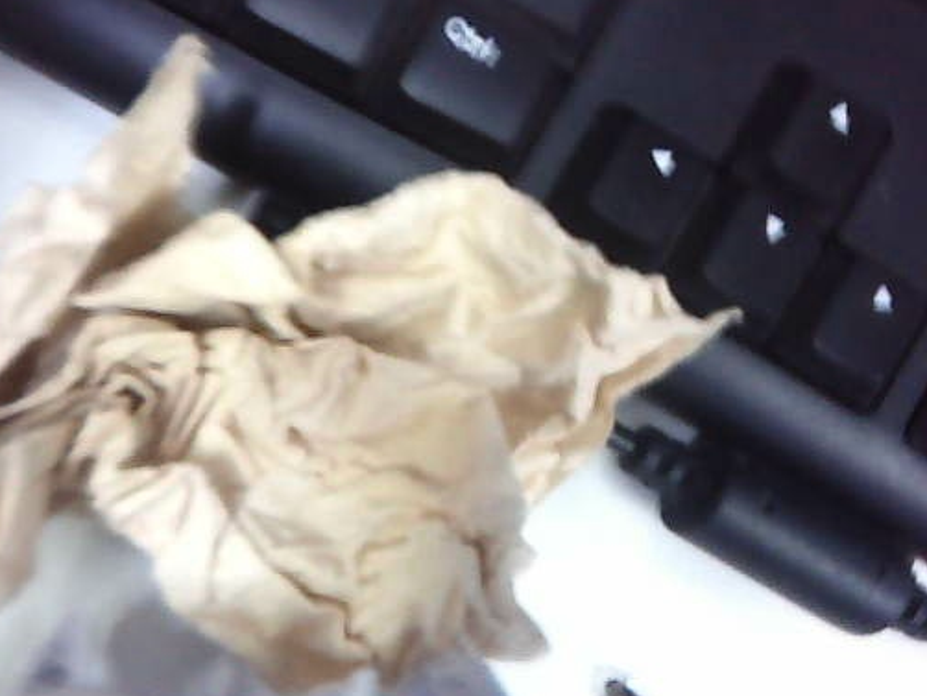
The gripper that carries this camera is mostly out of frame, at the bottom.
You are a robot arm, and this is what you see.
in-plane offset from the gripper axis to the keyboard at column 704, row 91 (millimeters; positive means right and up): [58, 52]
